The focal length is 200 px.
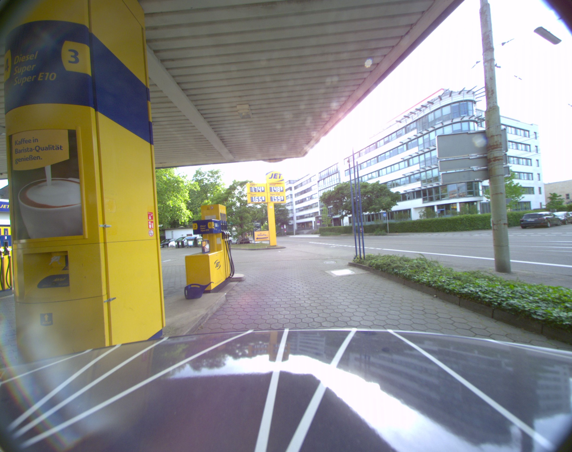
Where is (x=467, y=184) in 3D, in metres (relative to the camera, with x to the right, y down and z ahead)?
(5.59, -1.35, 6.22)

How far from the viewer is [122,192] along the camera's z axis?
7.53 feet

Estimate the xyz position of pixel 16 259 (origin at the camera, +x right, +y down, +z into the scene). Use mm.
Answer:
(-2349, 272, 1746)

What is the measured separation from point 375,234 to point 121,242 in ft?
106

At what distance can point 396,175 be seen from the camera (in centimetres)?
3985

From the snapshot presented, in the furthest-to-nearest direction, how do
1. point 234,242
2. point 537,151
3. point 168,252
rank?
1. point 537,151
2. point 234,242
3. point 168,252

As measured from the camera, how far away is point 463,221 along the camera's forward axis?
24.1m

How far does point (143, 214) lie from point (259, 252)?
15744mm

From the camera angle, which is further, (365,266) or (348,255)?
(348,255)

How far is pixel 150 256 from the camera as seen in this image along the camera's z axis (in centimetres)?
265

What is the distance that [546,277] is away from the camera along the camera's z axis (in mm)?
6138

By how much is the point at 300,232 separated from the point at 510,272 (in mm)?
64459

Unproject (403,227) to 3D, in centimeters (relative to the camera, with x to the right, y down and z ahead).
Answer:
(1751, -12, 3033)

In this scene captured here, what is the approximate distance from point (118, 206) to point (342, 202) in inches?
1578

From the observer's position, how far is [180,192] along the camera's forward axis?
3663 cm

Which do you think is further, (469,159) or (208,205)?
(208,205)

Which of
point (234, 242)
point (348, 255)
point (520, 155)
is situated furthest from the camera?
point (520, 155)

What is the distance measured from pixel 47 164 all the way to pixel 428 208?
39.4 m

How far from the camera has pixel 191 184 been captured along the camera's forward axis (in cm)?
4083

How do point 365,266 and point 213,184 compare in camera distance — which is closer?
point 365,266

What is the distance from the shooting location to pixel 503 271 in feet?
19.5

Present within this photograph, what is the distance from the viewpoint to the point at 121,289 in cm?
217

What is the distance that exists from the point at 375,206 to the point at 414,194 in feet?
43.4
